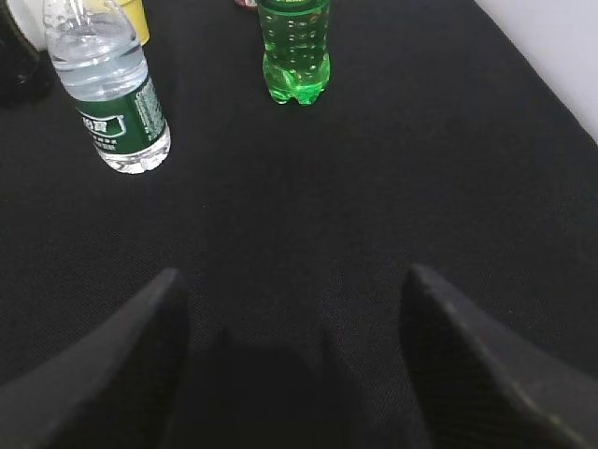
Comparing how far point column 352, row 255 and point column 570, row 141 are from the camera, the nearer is point column 352, row 255.
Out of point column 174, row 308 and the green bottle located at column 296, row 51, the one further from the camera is the green bottle located at column 296, row 51.
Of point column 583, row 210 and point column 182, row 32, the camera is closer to point column 583, row 210.
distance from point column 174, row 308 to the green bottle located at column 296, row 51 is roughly 288 millimeters
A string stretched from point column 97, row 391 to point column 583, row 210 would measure 326 millimeters.
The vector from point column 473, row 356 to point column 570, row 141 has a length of 331 millimeters.
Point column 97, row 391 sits 68 millimeters from the camera.
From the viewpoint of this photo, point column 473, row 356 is 80 millimeters away.
